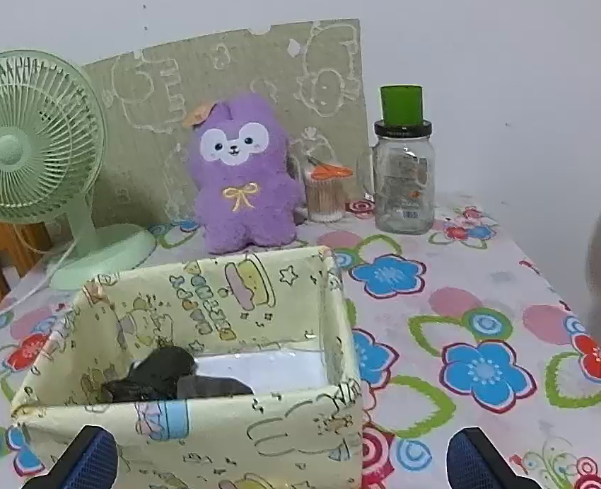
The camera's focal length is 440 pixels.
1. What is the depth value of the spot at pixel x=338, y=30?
Seen from the camera, the spot at pixel x=338, y=30 lies at a depth of 574 mm.
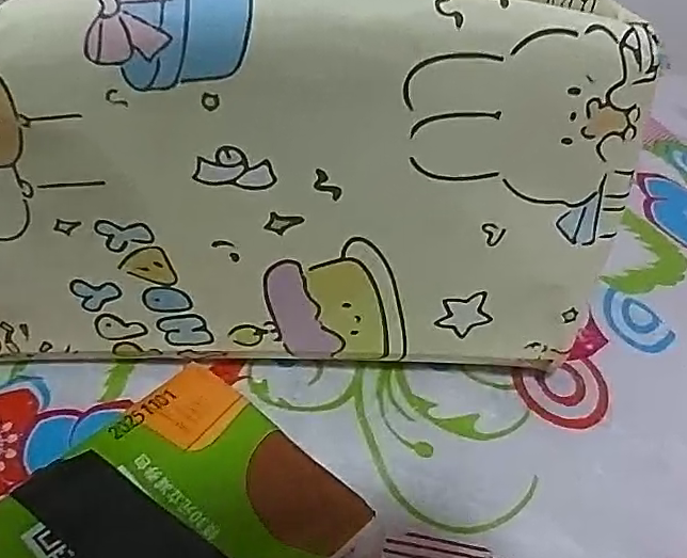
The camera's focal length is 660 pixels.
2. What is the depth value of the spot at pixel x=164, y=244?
Seen from the camera, the spot at pixel x=164, y=244 lies at a depth of 135 mm.
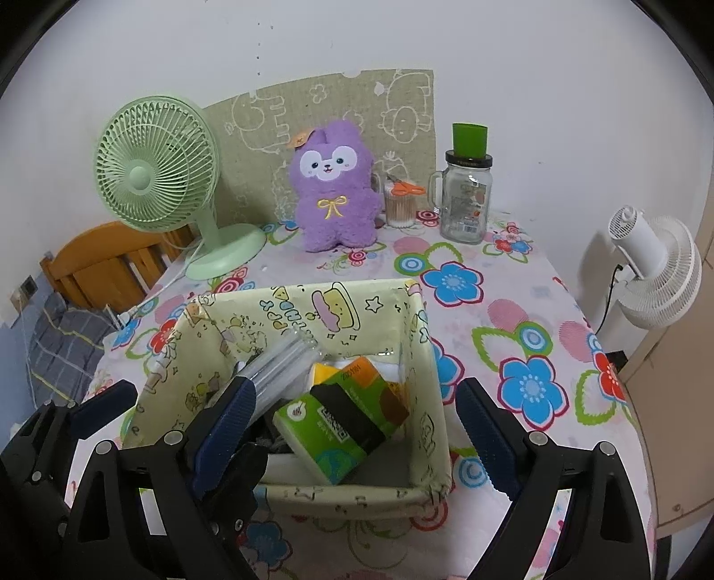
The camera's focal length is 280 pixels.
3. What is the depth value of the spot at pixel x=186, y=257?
Seen from the camera, the spot at pixel x=186, y=257 lies at a depth of 459 mm.
